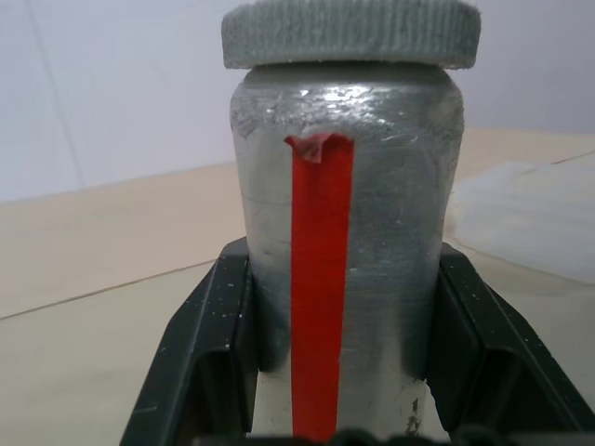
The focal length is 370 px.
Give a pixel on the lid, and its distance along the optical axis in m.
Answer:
(350, 33), 0.053 m

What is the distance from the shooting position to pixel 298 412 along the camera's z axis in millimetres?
73

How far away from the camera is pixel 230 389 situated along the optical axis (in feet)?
0.197

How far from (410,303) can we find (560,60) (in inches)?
39.95

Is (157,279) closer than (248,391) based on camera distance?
No

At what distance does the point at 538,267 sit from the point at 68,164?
0.598 m

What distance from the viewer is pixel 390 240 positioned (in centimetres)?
6.0

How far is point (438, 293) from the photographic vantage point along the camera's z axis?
2.81 inches

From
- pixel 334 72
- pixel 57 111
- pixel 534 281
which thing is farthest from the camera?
pixel 57 111

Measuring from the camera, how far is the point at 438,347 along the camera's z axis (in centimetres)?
7.1

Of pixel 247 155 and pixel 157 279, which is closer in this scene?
pixel 247 155

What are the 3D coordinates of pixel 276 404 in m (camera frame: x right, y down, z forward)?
(-0.005, 0.038, 0.077)

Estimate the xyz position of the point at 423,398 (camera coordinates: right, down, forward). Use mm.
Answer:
(28, 39, 81)

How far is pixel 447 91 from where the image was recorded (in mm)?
61

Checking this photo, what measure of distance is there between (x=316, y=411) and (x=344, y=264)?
3.3cm

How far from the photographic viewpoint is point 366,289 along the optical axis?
2.45 inches

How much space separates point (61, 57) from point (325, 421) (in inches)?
24.22

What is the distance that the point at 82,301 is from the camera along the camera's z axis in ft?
0.786
